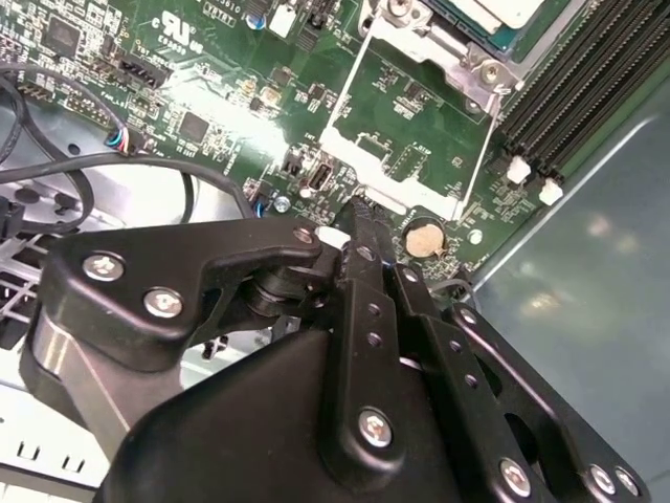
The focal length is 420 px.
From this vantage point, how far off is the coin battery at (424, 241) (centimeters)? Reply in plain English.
The coin battery at (424, 241) lies at roughly 21.1 centimeters from the camera.
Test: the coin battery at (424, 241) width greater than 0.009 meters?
yes
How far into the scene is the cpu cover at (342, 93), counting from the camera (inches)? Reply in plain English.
Relative to the camera, the cpu cover at (342, 93) sits at a depth of 6.8 inches.
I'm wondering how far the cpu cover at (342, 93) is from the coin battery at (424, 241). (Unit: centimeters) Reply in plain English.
The actual distance between the coin battery at (424, 241) and the cpu cover at (342, 93) is close to 8.3 centimeters.
